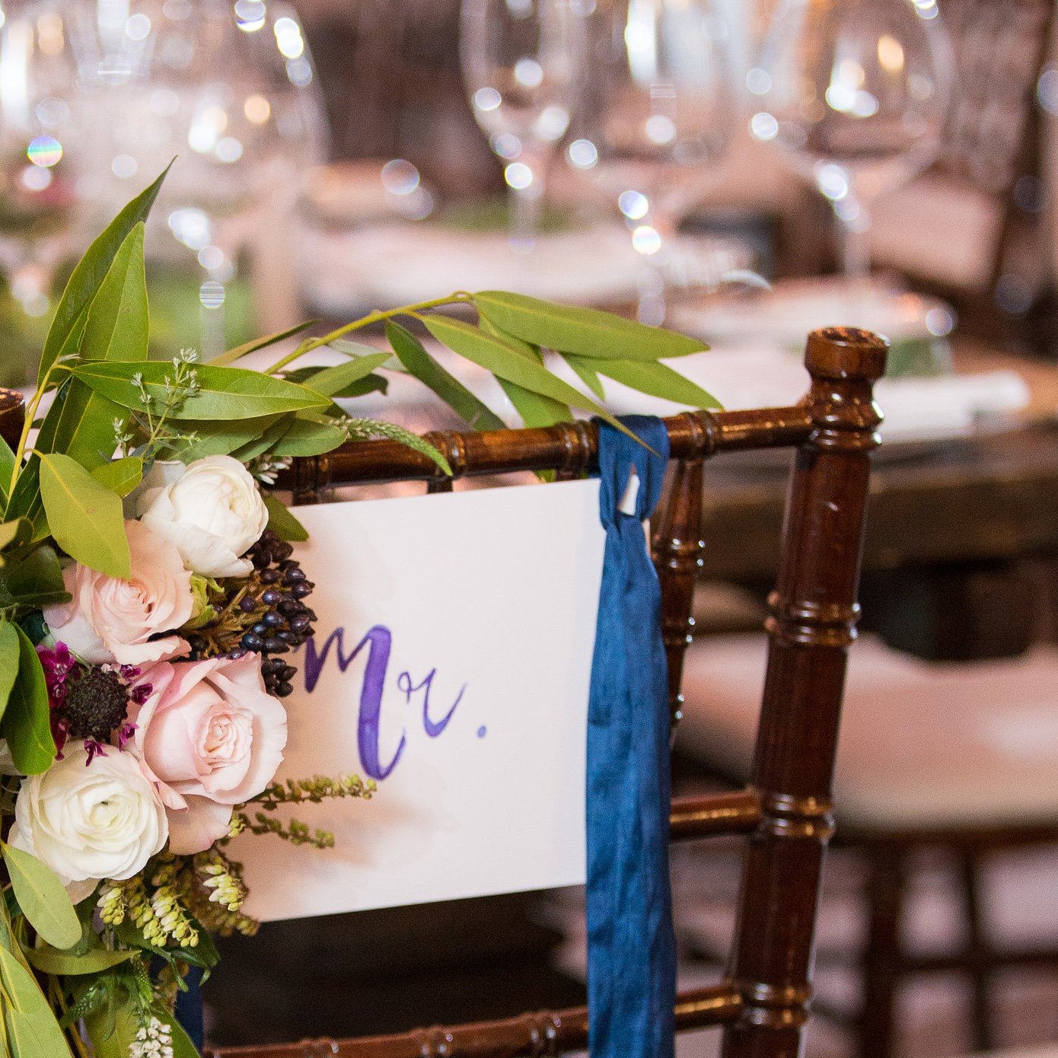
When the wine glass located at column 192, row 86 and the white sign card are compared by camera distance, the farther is the wine glass.
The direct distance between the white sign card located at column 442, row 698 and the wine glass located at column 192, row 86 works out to 2.6 ft.
